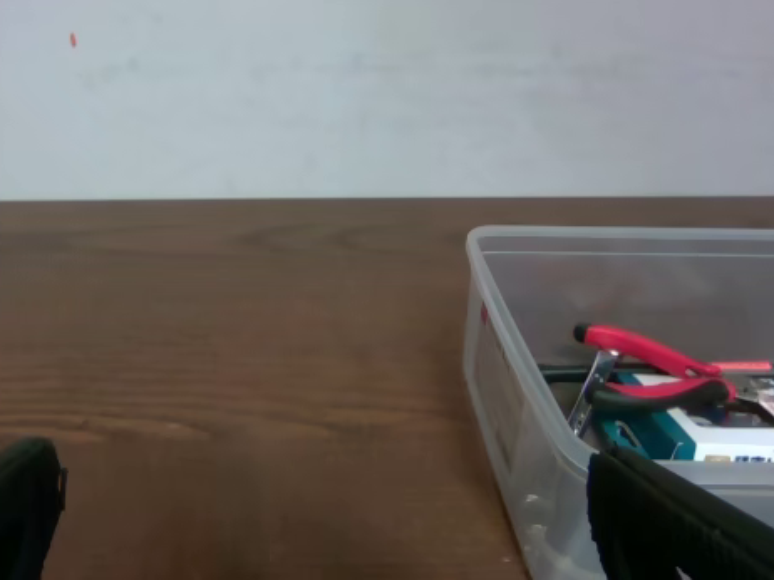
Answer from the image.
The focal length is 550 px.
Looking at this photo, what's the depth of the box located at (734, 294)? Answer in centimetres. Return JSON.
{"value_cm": 35.7}

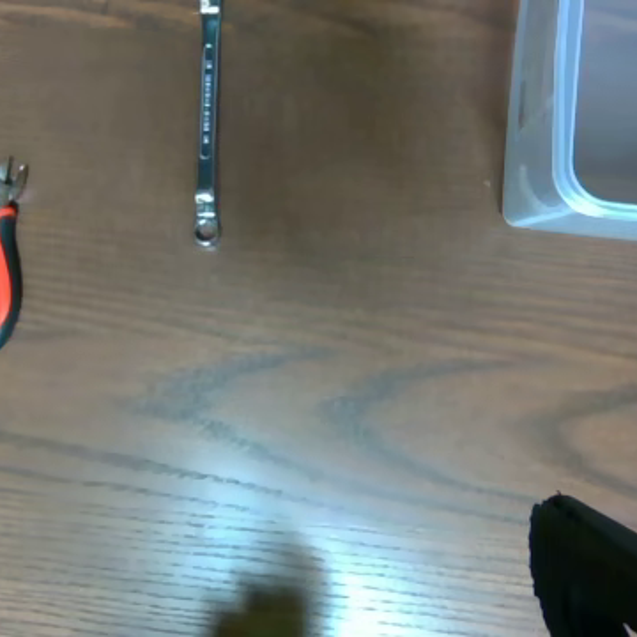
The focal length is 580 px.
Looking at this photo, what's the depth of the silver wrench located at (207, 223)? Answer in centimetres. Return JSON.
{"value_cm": 32.6}

